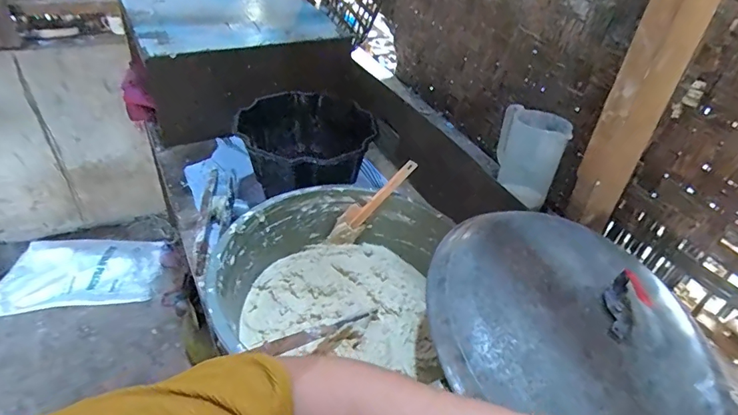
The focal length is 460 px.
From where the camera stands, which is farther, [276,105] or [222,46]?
[222,46]

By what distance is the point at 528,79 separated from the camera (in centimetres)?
93.7

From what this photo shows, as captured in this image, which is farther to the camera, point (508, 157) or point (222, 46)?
point (222, 46)

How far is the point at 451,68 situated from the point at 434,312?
0.802m

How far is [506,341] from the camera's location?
20.85 inches

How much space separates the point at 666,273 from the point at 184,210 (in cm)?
94.4

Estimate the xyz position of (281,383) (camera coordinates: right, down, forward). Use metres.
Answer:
(-0.062, 0.125, 0.322)

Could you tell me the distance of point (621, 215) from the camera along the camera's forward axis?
2.780 ft

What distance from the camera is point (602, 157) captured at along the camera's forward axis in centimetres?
72.7

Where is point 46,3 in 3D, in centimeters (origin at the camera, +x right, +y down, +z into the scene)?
(-111.5, -70.7, 157.3)

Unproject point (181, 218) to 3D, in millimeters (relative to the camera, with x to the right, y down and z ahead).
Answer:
(-397, 23, 962)

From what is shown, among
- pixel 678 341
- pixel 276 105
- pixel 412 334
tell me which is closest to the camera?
pixel 678 341

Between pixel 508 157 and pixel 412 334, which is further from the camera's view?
pixel 508 157

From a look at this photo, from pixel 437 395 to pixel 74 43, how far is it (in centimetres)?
184.1

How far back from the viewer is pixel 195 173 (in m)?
1.113

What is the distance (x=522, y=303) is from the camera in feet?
1.853

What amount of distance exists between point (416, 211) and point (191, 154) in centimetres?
66.0

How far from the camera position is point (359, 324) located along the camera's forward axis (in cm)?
69.4

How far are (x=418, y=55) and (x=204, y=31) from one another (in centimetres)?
58.2

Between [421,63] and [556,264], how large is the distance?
0.848 m

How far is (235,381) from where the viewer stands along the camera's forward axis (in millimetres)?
300

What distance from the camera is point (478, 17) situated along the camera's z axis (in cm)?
100.2

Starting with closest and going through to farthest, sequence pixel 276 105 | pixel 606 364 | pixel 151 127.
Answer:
pixel 606 364
pixel 276 105
pixel 151 127
